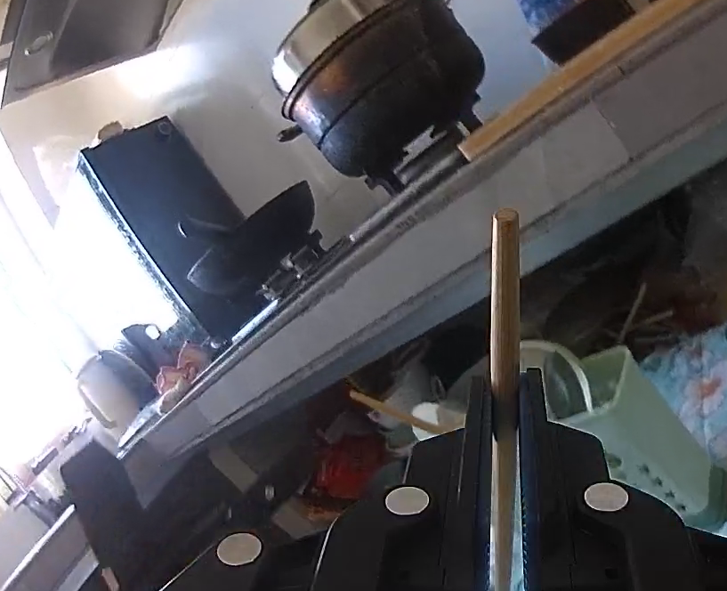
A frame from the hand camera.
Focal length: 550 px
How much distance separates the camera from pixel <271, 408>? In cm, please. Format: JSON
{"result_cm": 84.7}
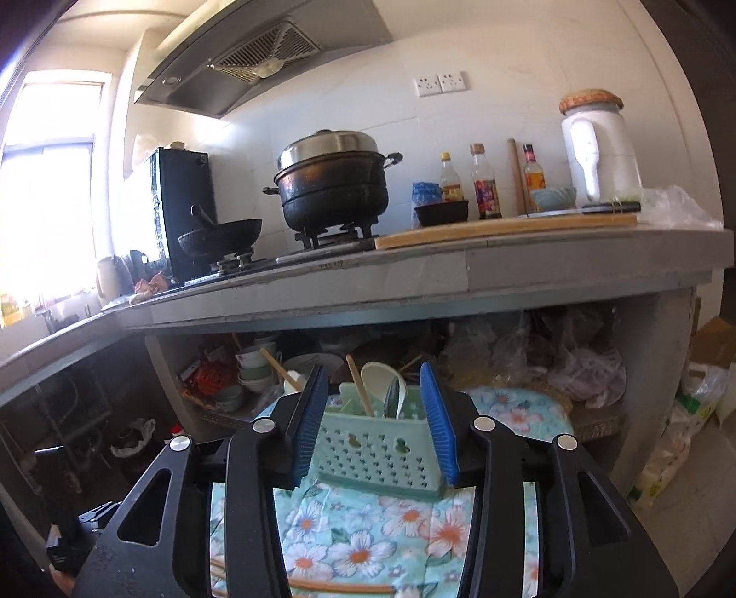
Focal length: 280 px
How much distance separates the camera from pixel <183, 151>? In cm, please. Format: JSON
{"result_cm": 90.6}
